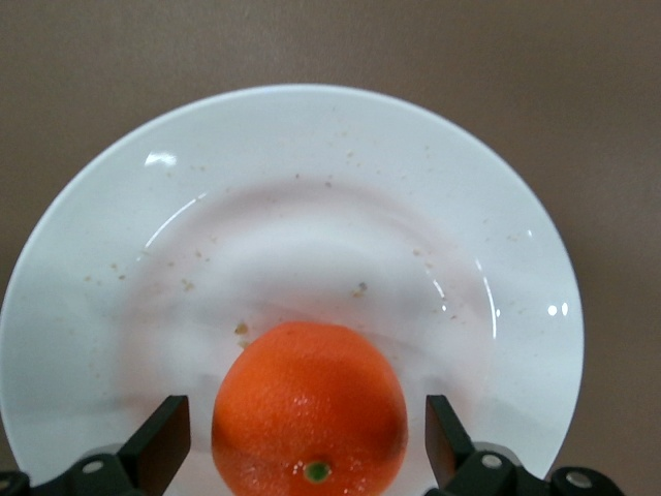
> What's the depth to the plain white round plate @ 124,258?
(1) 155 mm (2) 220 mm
(1)
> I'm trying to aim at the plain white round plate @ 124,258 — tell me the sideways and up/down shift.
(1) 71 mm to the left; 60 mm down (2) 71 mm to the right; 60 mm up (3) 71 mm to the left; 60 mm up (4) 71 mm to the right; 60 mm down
(3)
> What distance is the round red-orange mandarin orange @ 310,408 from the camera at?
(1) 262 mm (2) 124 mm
(2)
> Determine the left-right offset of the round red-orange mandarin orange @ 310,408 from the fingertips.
3 mm to the right
